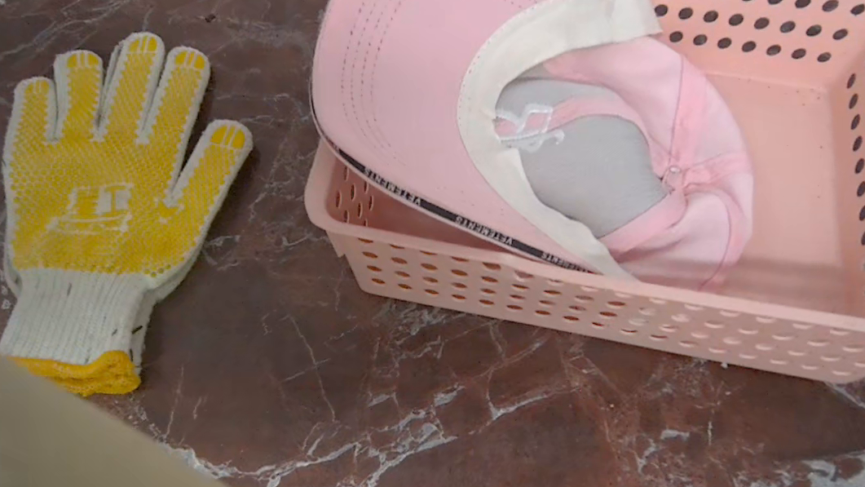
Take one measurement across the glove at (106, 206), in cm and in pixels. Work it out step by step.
Real size ≈ 13.6 cm
Edges: (3, 158), (199, 251)
Apparent size = √((199 − 3)² + (251 − 158)²) = 217 px
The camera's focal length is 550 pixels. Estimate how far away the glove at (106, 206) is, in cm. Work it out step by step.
Depth = focal length × real size ÷ apparent size = 550 × 13.6 ÷ 217 = 34.5 cm
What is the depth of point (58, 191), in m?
0.340
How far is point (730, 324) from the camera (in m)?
0.246
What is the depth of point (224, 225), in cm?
34.4
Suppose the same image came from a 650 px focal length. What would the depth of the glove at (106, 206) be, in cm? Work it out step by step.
Depth = focal length × real size ÷ apparent size = 650 × 13.6 ÷ 217 = 40.7 cm
